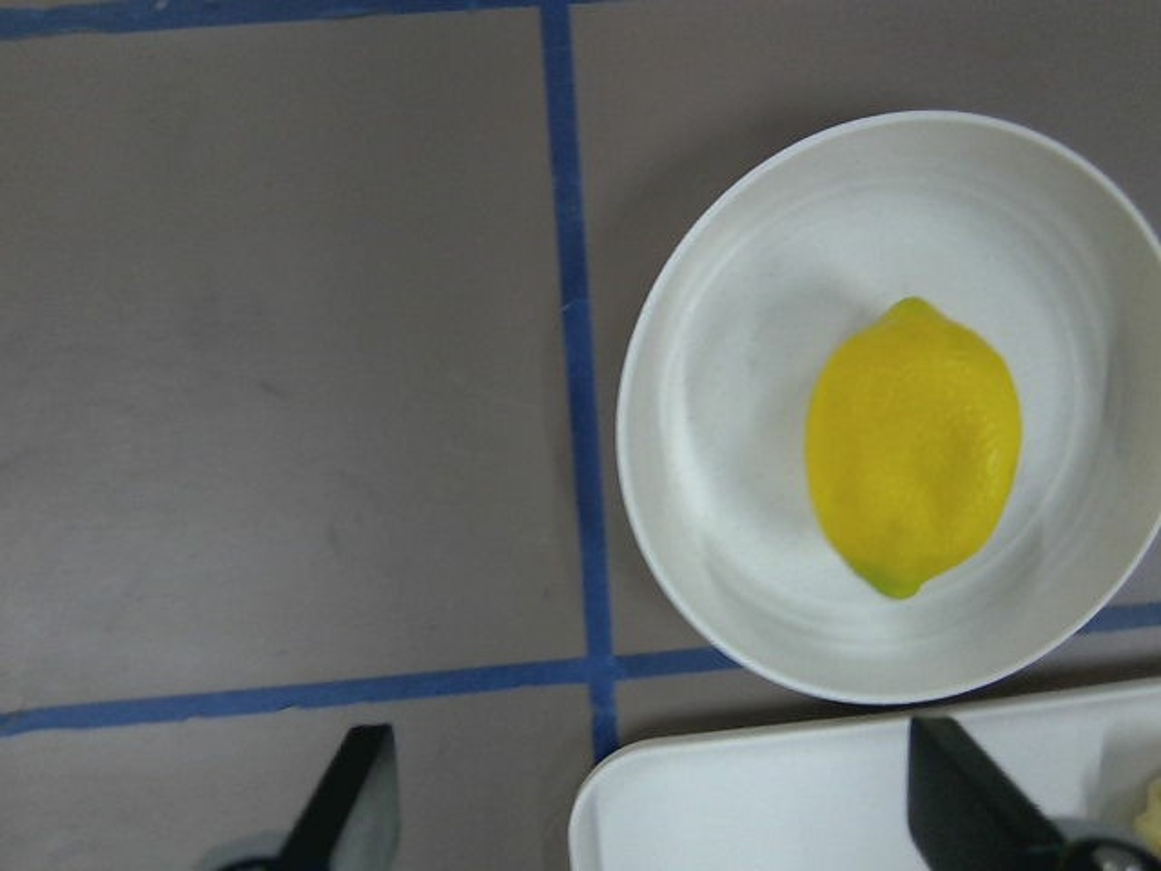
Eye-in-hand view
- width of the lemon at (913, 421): 7.0cm.
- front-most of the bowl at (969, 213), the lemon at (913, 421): The lemon.
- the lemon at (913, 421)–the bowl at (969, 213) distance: 8.8cm.
